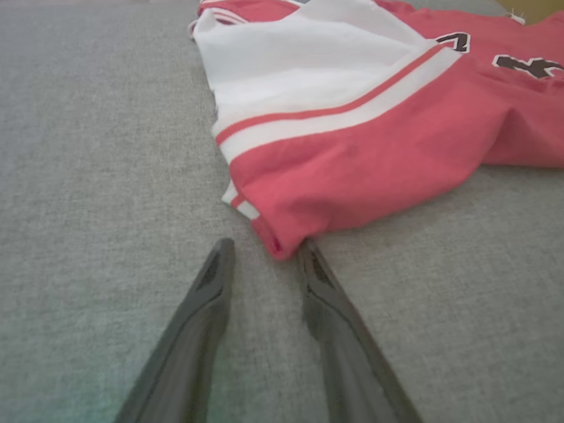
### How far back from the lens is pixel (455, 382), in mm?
90 mm

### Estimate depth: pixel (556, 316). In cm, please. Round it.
11 cm

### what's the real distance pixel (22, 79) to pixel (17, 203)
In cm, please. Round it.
9 cm

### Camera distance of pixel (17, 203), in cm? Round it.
10 cm

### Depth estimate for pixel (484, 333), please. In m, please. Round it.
0.10 m

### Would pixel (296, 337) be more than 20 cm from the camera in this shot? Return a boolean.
false

